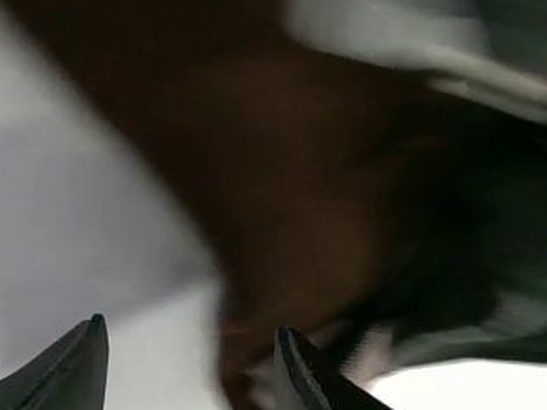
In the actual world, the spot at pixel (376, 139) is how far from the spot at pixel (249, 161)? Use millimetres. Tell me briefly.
Around 40 mm.
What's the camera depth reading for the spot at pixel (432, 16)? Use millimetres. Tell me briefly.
I'd say 73 mm.
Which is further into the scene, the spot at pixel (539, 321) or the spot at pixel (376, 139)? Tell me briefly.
The spot at pixel (376, 139) is more distant.
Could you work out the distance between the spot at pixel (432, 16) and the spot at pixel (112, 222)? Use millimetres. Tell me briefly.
Somewhere around 110 mm.
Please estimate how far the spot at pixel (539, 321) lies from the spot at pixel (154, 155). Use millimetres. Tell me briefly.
Roughly 95 mm.
